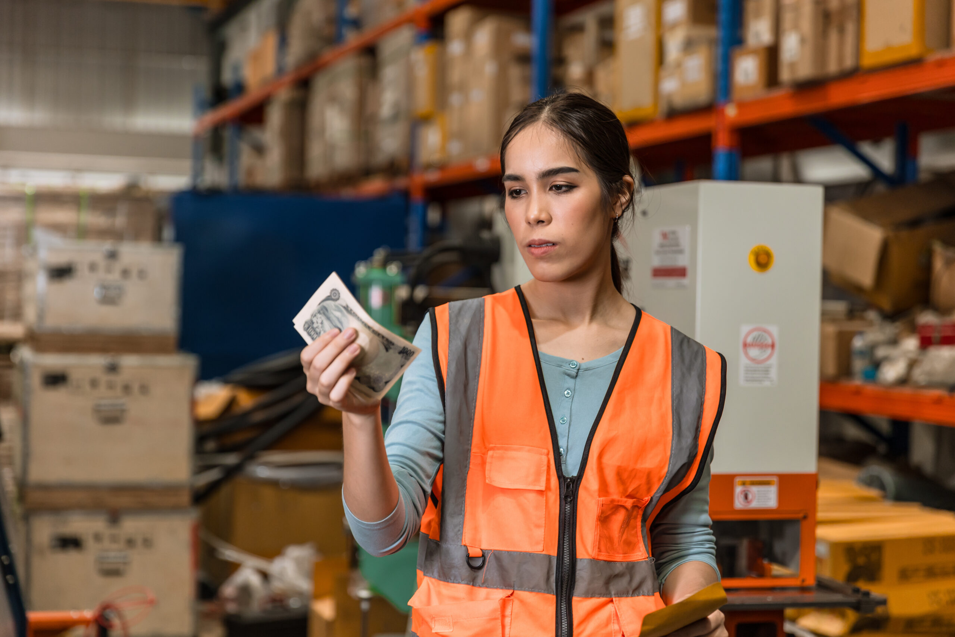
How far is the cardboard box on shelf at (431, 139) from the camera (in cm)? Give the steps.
Opposite edges: (437, 112), (437, 166)
Physical size ≈ 35.1 cm
Size in the image = 166 − 112 = 54 px
Focal length ≈ 940 px
Depth = focal length × physical size ÷ size in the image = 940 × 35.1 ÷ 54 = 611.0 cm
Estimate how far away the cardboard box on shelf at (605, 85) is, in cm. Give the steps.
Opposite edges: (610, 56), (610, 108)
Physical size ≈ 26.1 cm
Size in the image = 108 − 56 = 52 px
Depth = focal length × physical size ÷ size in the image = 940 × 26.1 ÷ 52 = 471.8 cm
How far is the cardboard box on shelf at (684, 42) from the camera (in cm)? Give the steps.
Opposite edges: (662, 50), (715, 27)
Physical size ≈ 25.5 cm
Size in the image = √((715 − 662)² + (50 − 27)²) = 58 px
Depth = focal length × physical size ÷ size in the image = 940 × 25.5 ÷ 58 = 413.3 cm
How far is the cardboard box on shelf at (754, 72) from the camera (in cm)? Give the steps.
Opposite edges: (753, 47), (753, 96)
Physical size ≈ 20.0 cm
Size in the image = 96 − 47 = 49 px
Depth = focal length × physical size ÷ size in the image = 940 × 20.0 ÷ 49 = 383.7 cm
